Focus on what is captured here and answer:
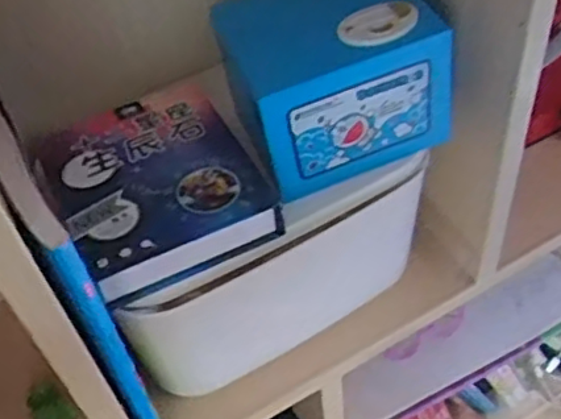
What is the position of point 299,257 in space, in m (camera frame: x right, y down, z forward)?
(0.012, 0.031, 0.486)

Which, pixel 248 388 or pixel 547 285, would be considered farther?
pixel 547 285

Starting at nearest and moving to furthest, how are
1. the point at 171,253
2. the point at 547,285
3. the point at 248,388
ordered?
1. the point at 171,253
2. the point at 248,388
3. the point at 547,285

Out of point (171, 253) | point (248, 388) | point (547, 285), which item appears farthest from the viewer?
point (547, 285)

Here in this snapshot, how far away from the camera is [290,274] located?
497 millimetres

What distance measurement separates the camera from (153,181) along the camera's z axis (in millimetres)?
458

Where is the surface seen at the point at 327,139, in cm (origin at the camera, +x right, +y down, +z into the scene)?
(2.8, -4.3, 45.1)

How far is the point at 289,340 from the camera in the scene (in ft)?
1.834

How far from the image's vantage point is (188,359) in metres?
0.505

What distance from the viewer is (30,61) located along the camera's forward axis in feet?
1.624

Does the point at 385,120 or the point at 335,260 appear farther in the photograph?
the point at 335,260

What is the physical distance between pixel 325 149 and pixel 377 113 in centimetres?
3.8

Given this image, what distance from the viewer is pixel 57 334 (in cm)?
37.6

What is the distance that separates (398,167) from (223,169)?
0.381 ft

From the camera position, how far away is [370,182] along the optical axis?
19.09 inches

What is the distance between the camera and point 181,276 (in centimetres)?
44.3

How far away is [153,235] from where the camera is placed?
42.4cm

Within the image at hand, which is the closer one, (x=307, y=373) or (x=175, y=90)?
(x=175, y=90)

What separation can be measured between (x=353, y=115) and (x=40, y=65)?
8.40 inches

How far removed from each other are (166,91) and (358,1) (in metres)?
0.145

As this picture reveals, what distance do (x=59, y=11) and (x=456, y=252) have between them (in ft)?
1.189

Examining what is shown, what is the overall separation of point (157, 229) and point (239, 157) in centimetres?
7.3

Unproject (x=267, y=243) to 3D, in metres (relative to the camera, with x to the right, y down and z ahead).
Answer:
(-0.008, 0.021, 0.459)
